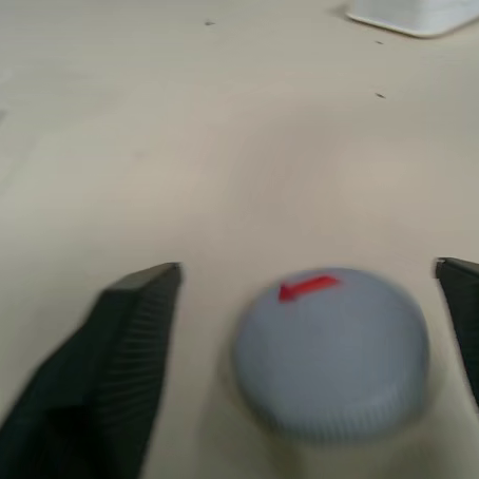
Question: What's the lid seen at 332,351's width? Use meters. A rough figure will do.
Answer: 0.05 m

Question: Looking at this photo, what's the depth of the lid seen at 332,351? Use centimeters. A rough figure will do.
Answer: 9 cm

